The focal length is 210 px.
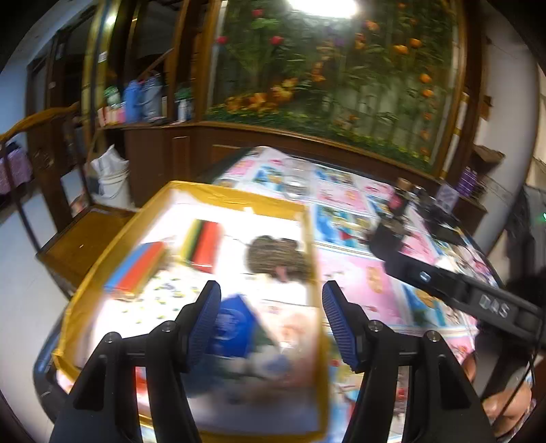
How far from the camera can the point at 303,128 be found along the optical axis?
129.2 centimetres

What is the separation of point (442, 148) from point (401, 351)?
1.73 meters

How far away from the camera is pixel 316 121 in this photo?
127.2 centimetres

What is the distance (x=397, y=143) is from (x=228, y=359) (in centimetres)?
162.8

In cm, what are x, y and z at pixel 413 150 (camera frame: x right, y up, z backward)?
(104.5, 58.8, -122.2)

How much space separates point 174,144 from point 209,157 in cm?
28.0

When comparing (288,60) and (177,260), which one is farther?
(288,60)

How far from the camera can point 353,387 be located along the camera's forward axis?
151 mm

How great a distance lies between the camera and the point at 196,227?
271mm

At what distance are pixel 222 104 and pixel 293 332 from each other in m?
1.54

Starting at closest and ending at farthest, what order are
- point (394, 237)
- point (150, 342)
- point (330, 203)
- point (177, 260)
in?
point (150, 342) < point (177, 260) < point (394, 237) < point (330, 203)

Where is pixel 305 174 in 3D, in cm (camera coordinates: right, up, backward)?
(6.8, 11.2, -41.6)

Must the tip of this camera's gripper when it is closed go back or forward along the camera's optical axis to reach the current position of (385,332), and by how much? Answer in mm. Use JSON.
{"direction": "back", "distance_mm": 63}

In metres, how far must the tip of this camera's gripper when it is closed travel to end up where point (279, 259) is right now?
0.09

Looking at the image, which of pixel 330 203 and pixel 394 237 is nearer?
pixel 394 237

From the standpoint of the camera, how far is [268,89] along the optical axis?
1.17m

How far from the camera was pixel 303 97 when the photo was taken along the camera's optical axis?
117.4 centimetres

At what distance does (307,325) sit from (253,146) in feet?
4.40

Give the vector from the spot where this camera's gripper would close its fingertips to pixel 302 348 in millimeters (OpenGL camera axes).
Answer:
(26, -66, -24)

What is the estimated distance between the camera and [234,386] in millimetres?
111

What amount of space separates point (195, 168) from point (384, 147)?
140.9 cm

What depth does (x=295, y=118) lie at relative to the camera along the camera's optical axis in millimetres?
1283

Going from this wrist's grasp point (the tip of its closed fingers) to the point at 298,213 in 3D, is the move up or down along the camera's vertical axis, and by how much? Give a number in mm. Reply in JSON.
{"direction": "up", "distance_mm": 60}

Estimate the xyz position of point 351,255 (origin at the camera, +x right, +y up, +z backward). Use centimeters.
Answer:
(13.0, -4.2, -32.5)

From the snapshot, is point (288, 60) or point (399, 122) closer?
point (288, 60)

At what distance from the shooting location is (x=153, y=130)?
1187 mm

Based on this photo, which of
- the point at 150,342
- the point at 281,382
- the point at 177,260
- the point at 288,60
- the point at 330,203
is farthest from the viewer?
the point at 288,60
